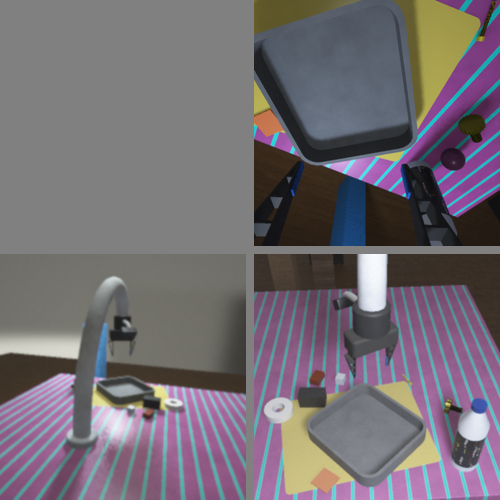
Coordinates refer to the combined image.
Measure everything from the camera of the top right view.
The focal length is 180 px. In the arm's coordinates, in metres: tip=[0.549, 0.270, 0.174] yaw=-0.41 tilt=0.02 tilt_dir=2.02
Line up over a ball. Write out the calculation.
Ball: at (453, 159)
Spot straight below the gripper: (359, 82)
Offset right in the picture ~ 0.174 m
Offset up in the picture ~ -0.124 m
Picture right, in the arm's axes = (cos(yaw), sin(yaw)) = (cos(-0.41), sin(-0.41)) = (0.917, -0.399)
Picture up, in the arm's axes = (-sin(yaw), cos(yaw)) = (0.399, 0.917)
Move = offset right * picture right + offset up * picture up = 0.174 * (0.917, -0.399) + (-0.124) * (0.399, 0.917) = (0.110, -0.183) m
Goal = tip + move = (0.549, 0.270) + (0.110, -0.183) = (0.659, 0.087) m
Distance to move = sqrt(0.110**2 + (-0.183)**2) = 0.214 m
Lined up to begin with (within 0.02 m)? 0.214 >= 0.02, so no
